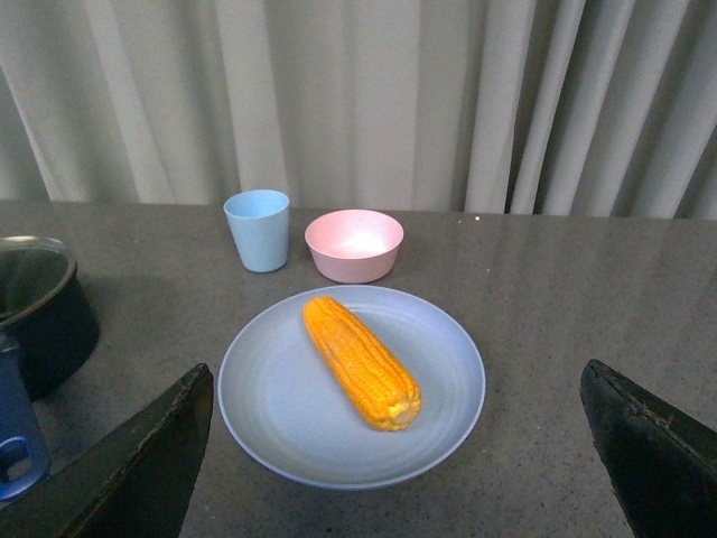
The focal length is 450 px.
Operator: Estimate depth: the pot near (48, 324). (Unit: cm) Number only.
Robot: 38.4
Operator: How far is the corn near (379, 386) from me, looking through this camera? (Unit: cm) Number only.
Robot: 34.0
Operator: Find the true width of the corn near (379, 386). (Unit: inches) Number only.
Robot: 1.9
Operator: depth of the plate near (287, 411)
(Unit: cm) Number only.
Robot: 37.4
